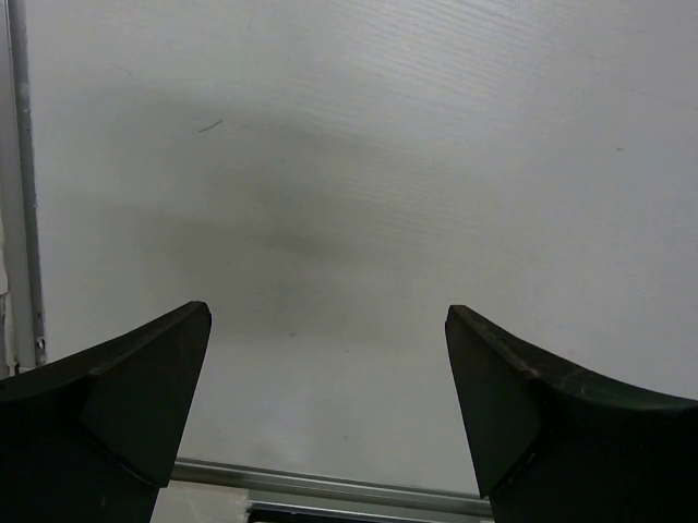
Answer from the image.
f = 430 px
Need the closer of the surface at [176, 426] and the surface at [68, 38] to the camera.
the surface at [176, 426]
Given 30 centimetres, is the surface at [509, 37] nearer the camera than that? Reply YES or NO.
YES
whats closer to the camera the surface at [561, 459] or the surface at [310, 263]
the surface at [561, 459]
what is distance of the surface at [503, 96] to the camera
around 21.7 centimetres
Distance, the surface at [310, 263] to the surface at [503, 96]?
around 13.8 centimetres
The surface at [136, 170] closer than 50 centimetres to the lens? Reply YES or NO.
YES
